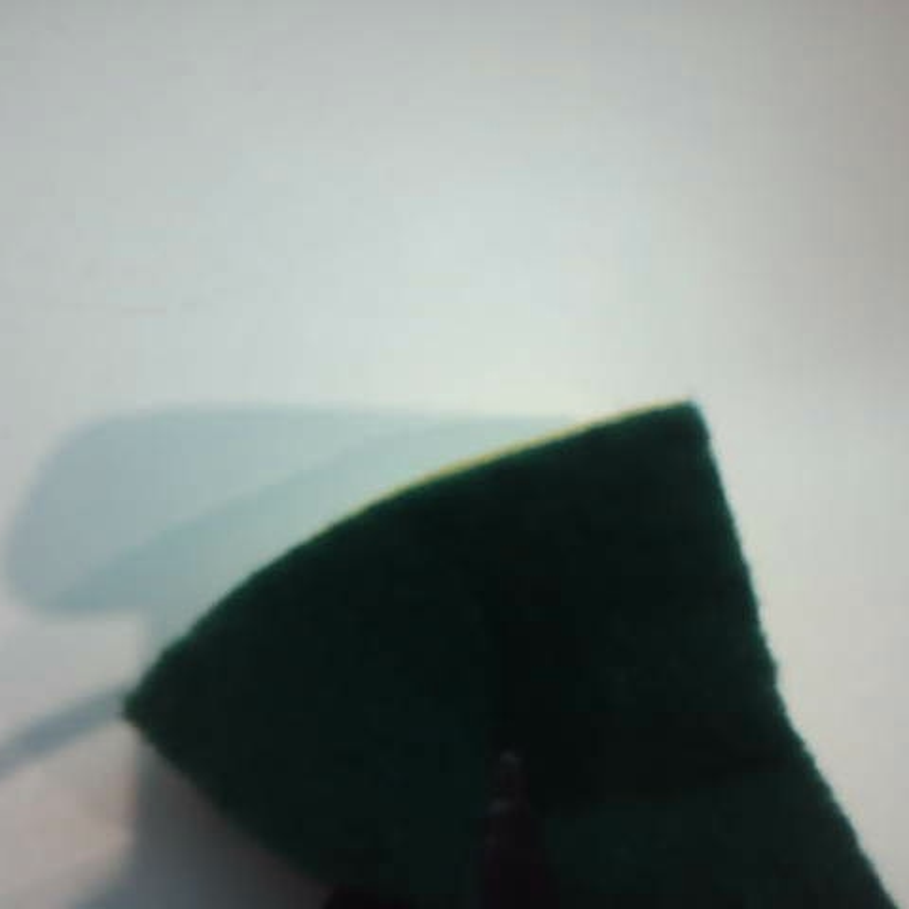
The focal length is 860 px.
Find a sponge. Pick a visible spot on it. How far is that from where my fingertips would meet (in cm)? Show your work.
Where the fingertips would meet: pixel (462, 801), depth ≈ 9.5 cm
Sponge: pixel (544, 601), depth ≈ 8.6 cm
Ahead = object depth − fingertip depth = 8.6 − 9.5 = -0.9 cm
Right of the fingertips ≈ 0.9 cm
Down from the fingertips ≈ -2.3 cm
Straight-line distance = √(ahead² + right² + down²) = √((-0.9)² + 0.9² + (-2.3)²) = 2.6 cm
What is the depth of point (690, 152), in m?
0.145
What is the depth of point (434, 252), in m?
0.124
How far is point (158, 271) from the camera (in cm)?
11.0
